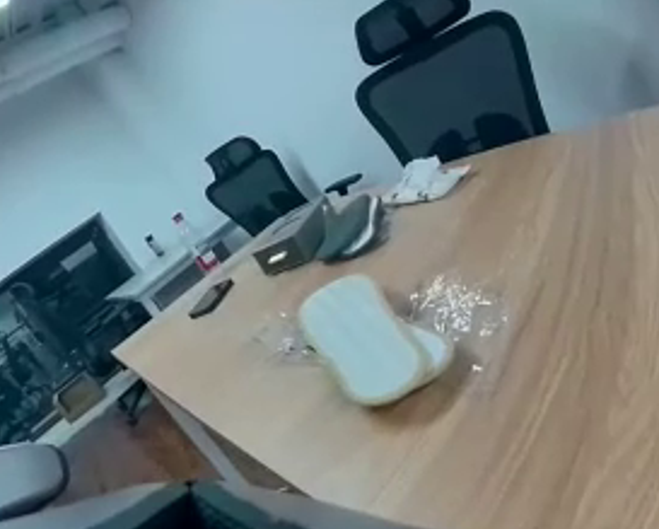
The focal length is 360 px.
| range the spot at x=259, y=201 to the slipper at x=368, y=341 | 175 cm. |
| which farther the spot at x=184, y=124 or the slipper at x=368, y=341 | The spot at x=184, y=124. |
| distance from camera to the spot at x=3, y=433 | 193 cm. |
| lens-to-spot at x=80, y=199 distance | 245 cm. |
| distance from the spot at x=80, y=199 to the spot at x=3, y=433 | 211 cm. |
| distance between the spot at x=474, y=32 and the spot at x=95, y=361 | 297 cm. |
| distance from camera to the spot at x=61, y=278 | 237 cm. |
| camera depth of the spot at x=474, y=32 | 104 cm. |
